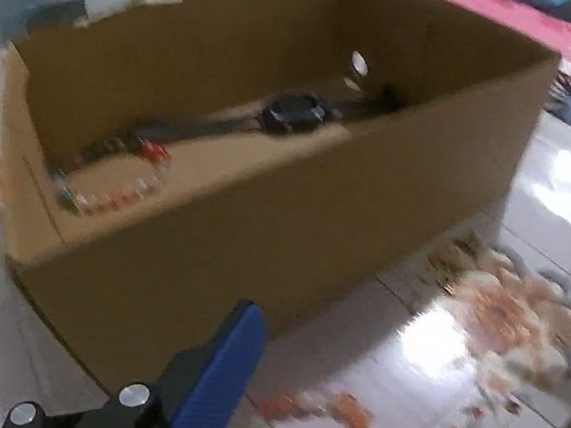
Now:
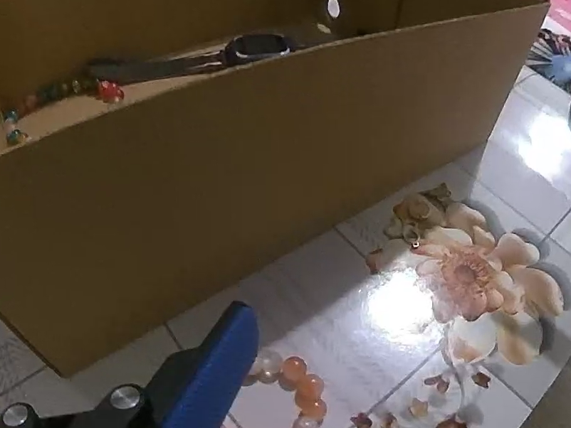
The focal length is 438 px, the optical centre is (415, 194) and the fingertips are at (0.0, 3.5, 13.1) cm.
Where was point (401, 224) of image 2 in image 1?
[435, 271]
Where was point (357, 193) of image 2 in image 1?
[393, 244]
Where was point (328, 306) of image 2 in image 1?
[373, 347]
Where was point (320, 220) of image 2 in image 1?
[360, 269]
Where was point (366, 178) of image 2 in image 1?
[403, 233]
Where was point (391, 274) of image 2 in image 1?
[428, 315]
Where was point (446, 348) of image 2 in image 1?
[480, 380]
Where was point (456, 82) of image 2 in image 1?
[481, 143]
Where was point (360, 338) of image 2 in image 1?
[403, 374]
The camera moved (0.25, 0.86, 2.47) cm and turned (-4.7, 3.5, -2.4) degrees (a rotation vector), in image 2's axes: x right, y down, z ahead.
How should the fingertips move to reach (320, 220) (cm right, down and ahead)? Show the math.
In image 1: (360, 269)
Lens distortion: too large to triangulate
Estimated depth ≈ 21.0 cm
Right of the camera = (x - centre x) * depth / focal length = (320 - 415) * 21.0 / 438 = -4.6 cm
Down from the camera = (y - centre y) * depth / focal length = (220 - 194) * 21.0 / 438 = 1.2 cm
Offset = (right, down, depth) - fingertips = (-4.6, 1.2, 21.0) - (0.0, 3.5, 13.1) = (-4.6, -2.3, 7.9) cm
Between the fingers? no
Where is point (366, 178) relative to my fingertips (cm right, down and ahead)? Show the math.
In image 1: (403, 233)
Lens distortion: small
Without the rotation = (403, 233) rotated by (4.7, -3.5, 2.4) degrees = (375, 196)
Disparity in y = 196 - 178 = 18 px
Pixels from centre = 196 - 194 = 2 px
Depth = (focal length * move down - pixels from centre * move ahead) / disparity = (438 * 0.86 - 2 * 2.47) / 18 = (376.68 - 4.94) / 18 = 371.74 / 18 = 20.7 cm
Right of the camera = (x - centre x) * depth / focal length = (366 - 415) * 20.7 / 438 = -2.3 cm
Down from the camera = (y - centre y) * depth / focal length = (178 - 194) * 20.7 / 438 = -0.8 cm
Offset = (right, down, depth) - fingertips = (-2.3, -0.8, 20.7) - (0.0, 3.5, 13.1) = (-2.3, -4.3, 7.6) cm
Between the fingers? no
